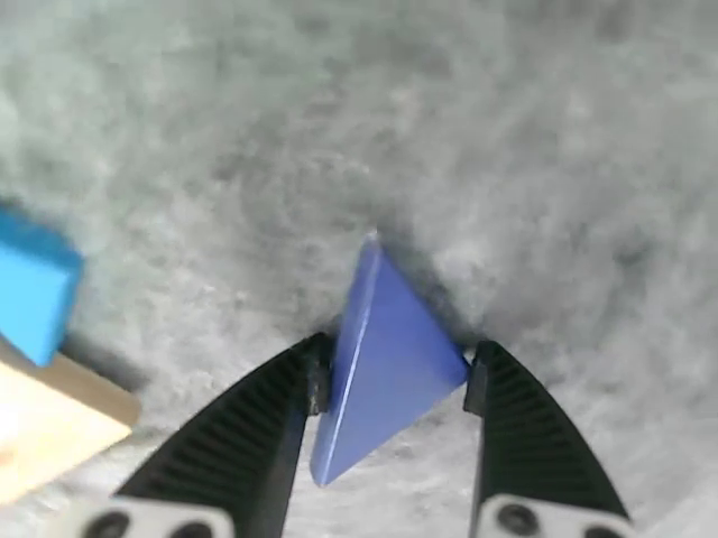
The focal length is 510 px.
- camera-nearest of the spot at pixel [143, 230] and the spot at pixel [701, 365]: spot at pixel [143, 230]
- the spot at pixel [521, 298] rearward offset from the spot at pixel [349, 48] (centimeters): 3.4
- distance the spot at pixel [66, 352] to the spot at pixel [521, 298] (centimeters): 10.0
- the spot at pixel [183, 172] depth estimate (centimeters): 8.4
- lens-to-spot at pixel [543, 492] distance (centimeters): 7.8
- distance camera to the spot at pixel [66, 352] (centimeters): 11.5
